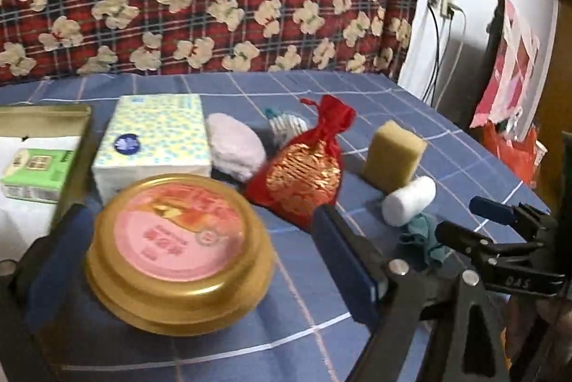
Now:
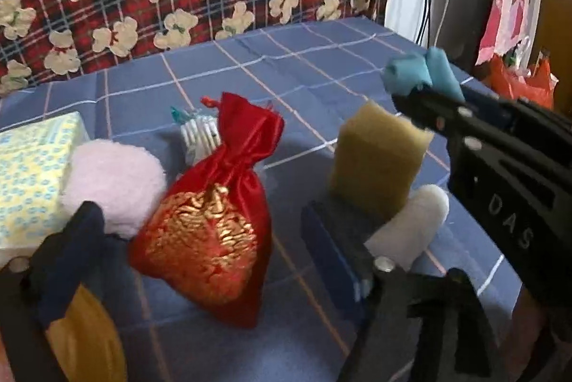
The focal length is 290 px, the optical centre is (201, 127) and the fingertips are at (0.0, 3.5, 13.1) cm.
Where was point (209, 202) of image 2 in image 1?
[316, 149]
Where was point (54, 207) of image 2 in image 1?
[207, 145]
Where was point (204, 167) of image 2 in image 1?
[310, 132]
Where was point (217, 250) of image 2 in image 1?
[320, 175]
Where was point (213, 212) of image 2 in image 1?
[319, 154]
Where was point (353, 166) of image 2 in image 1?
[380, 155]
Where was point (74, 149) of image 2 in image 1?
[206, 116]
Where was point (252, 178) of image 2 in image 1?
[336, 142]
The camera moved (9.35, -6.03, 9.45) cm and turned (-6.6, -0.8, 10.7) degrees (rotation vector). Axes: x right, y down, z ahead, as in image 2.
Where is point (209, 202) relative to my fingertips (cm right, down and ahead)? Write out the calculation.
In image 1: (316, 149)
Lens distortion: too large to triangulate
Depth ≈ 12.9 cm
Right of the camera = (x − centre x) × depth ÷ focal length = (209 − 201) × 12.9 ÷ 290 = 0.4 cm
Down from the camera = (y − centre y) × depth ÷ focal length = (202 − 127) × 12.9 ÷ 290 = 3.3 cm
From the fingertips = (right, down, depth) − fingertips = (0.4, 3.3, 12.9) − (0.0, 3.5, 13.1) = (0.4, -0.2, -0.2) cm
Is that point where the fingertips would close? yes
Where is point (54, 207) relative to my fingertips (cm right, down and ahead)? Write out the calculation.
In image 1: (207, 145)
Lens distortion: too large to triangulate
Depth ≈ 14.7 cm
Right of the camera ≈ -8.5 cm
Down from the camera ≈ 4.6 cm
From the fingertips = (right, down, depth) − fingertips = (-8.5, 4.6, 14.7) − (0.0, 3.5, 13.1) = (-8.5, 1.1, 1.6) cm
Is that point where the fingertips would close? no
